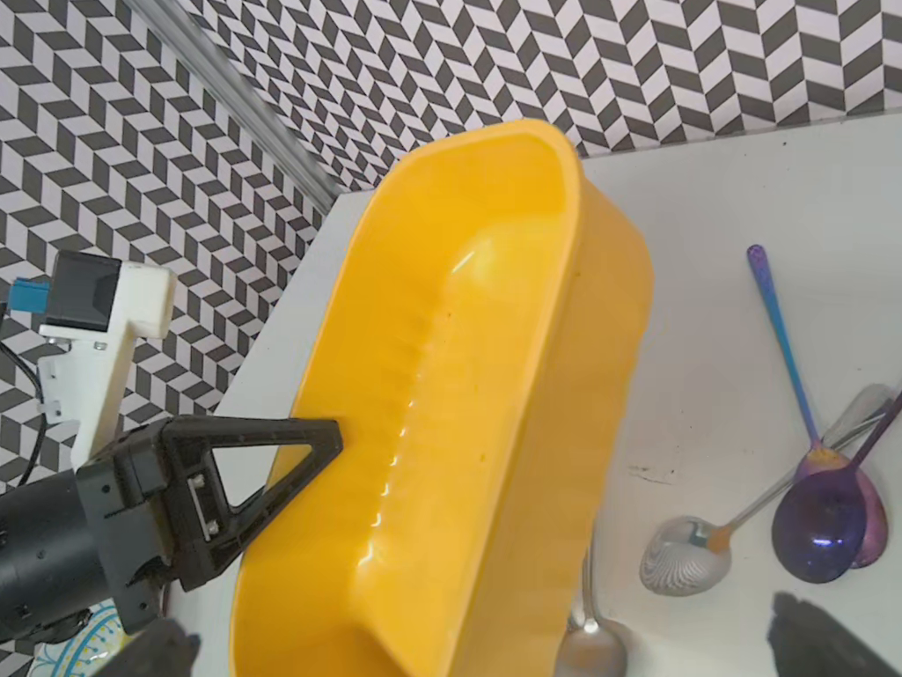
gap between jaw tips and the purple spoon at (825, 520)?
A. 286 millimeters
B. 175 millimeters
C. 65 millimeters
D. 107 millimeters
A. 286 millimeters
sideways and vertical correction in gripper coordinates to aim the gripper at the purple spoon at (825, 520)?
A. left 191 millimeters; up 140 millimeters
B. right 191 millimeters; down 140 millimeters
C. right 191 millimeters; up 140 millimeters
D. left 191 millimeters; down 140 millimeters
B. right 191 millimeters; down 140 millimeters
